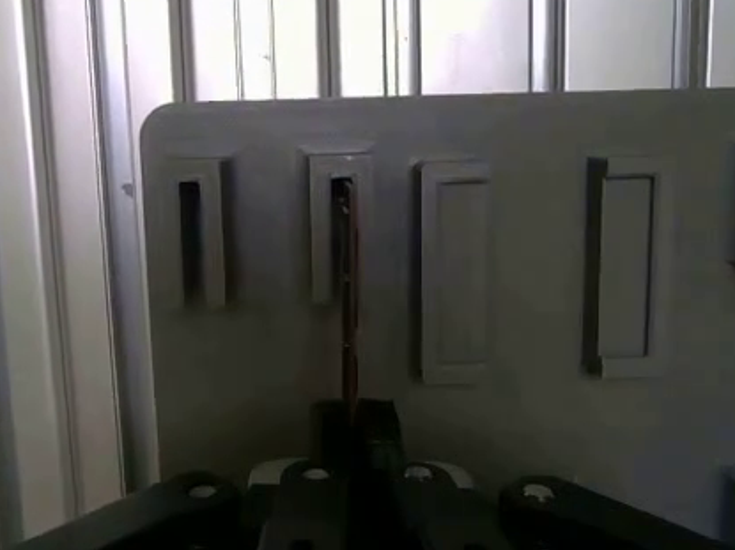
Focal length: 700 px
- Estimate depth: the grey fixture near 526,407.
(a) 20.2 cm
(b) 12.0 cm
- (a)
- how far is it the grey fixture near 526,407 to the surface at 510,177
(a) 6.4 cm
(b) 4.3 cm
- (a)
- Can you measure the surface at 567,421 to the surface at 280,253?
(a) 9.3 cm
(b) 14.1 cm
- (a)
- Range to the surface at 484,310?
(a) 4.6 cm
(b) 18.9 cm
(c) 2.3 cm
(d) 9.3 cm
- (b)
- What's the z-distance of the surface at 280,253 from the camera?
(a) 56.2 cm
(b) 98.0 cm
(c) 18.5 cm
(d) 32.3 cm
- (c)
